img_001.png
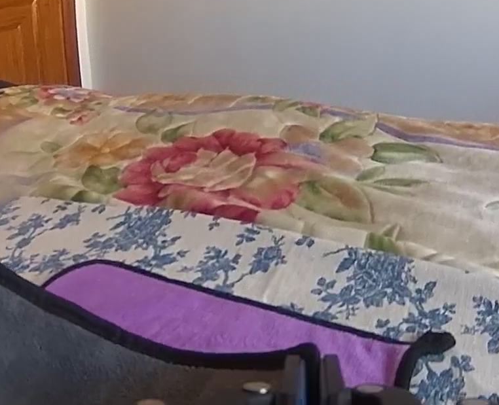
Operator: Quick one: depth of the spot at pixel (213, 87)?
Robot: 173.8 centimetres.
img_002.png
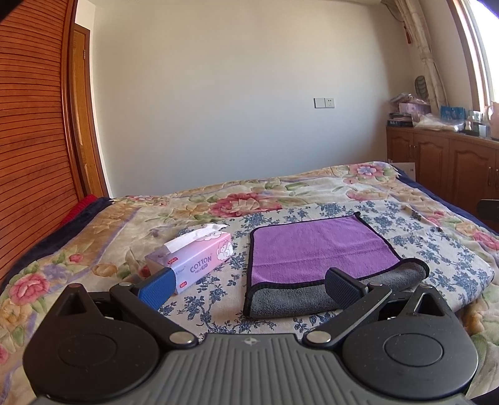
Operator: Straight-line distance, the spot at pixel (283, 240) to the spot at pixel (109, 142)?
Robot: 184.2 centimetres.
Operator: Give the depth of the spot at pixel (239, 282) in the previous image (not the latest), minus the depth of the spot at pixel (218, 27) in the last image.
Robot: -98.6 centimetres.
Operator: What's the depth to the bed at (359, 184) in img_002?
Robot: 90.4 centimetres.
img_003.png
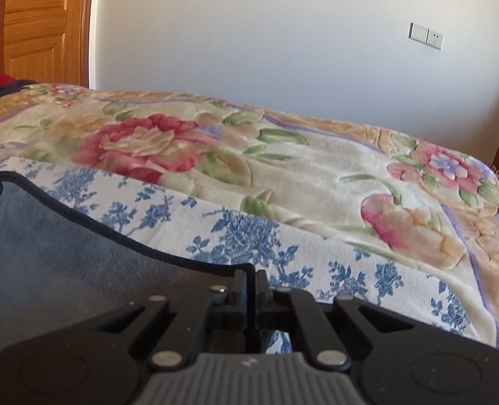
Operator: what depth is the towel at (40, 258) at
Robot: 17.2 centimetres.
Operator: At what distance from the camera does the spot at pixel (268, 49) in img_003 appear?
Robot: 121.7 centimetres.
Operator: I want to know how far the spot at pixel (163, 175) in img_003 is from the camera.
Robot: 34.3 centimetres.
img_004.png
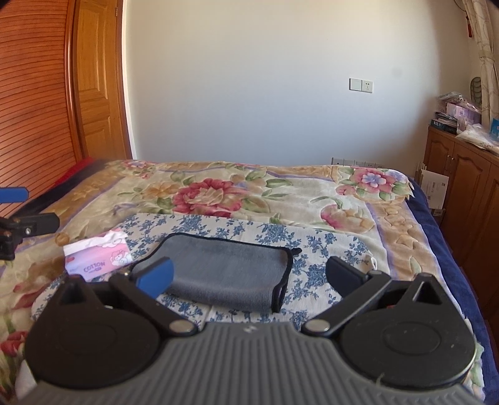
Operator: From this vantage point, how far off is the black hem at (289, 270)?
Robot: 42.0 centimetres.
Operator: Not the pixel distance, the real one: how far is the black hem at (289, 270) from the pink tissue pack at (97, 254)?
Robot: 38.6 centimetres.
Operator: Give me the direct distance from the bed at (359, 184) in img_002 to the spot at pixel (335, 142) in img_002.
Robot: 97.4 centimetres.
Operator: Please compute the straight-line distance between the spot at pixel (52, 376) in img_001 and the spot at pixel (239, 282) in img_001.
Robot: 20.1 centimetres.
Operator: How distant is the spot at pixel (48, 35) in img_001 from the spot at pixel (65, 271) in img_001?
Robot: 164.9 centimetres.
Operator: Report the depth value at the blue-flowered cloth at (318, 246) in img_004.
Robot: 50.1 centimetres.
